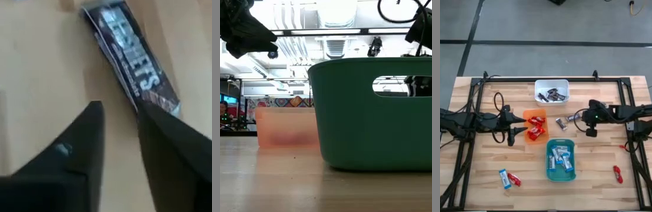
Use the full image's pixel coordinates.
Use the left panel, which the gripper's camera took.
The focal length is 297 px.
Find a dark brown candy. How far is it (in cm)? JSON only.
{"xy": [133, 54], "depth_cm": 16.9}
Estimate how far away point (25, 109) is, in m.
0.16
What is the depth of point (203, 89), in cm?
18.9
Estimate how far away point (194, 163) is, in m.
0.06
